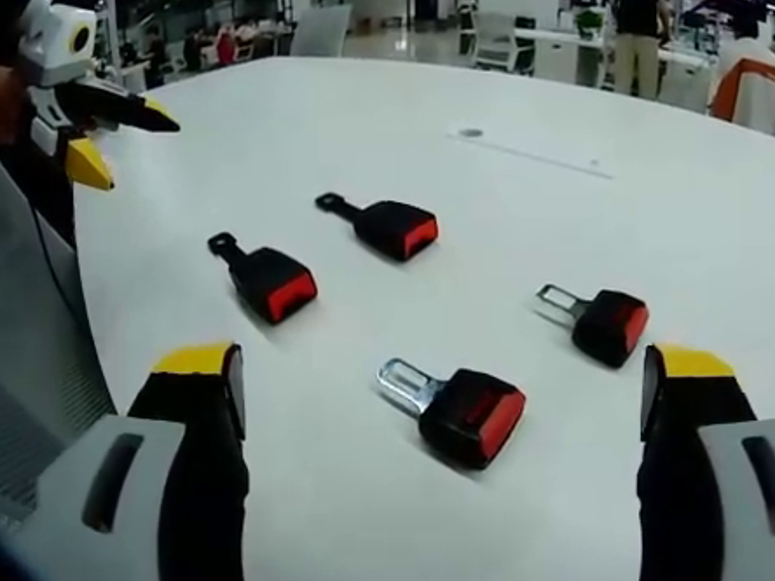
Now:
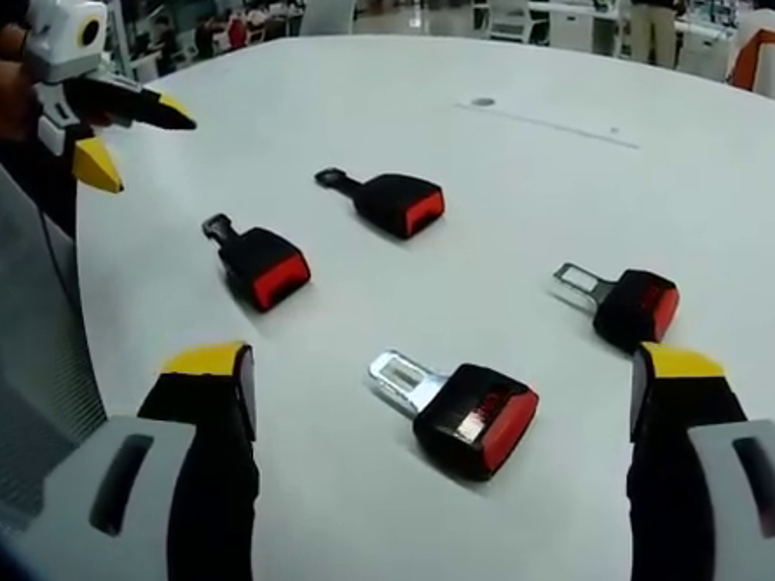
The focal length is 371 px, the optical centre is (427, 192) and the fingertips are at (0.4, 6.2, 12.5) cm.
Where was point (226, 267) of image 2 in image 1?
[236, 283]
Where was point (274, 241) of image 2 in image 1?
[283, 260]
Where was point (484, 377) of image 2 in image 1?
[479, 380]
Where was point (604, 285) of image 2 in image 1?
[581, 303]
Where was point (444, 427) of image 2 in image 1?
[447, 422]
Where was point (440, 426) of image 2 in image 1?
[444, 421]
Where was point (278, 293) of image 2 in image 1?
[288, 308]
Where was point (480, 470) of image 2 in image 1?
[478, 459]
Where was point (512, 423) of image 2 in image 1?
[503, 419]
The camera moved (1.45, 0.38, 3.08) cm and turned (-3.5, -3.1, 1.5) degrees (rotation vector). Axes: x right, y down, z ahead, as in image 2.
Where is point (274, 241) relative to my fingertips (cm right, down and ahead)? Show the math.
Same point in image 1: (283, 260)
Lens distortion: small
Without the rotation = (283, 260) rotated by (3.5, 3.1, -1.5) degrees = (308, 239)
Disparity in x = 308 - 274 = 34 px
Pixels from centre = 308 - 427 = -119 px
Depth = (focal length × move right - pixels from centre × move ahead) / disparity = (371 × 1.45 - (-119) × 3.08) / 34 = (537.95 - (-366.52)) / 34 = 904.47 / 34 = 26.6 cm
Right of the camera ≈ -11.7 cm
Down from the camera ≈ 3.8 cm
Offset = (right, down, depth) - fingertips = (-11.7, 3.8, 26.6) - (0.4, 6.2, 12.5) = (-12.1, -2.4, 14.1) cm
Between the fingers? no
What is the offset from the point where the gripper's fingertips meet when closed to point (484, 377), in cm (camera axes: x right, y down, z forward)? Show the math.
Same point in image 1: (479, 380)
Lens distortion: too large to triangulate
Estimated depth ≈ 16.1 cm
Right of the camera ≈ 2.7 cm
Down from the camera ≈ 8.9 cm
Offset = (right, down, depth) - fingertips = (2.7, 8.9, 16.1) - (0.4, 6.2, 12.5) = (2.3, 2.7, 3.6) cm
Between the fingers? no
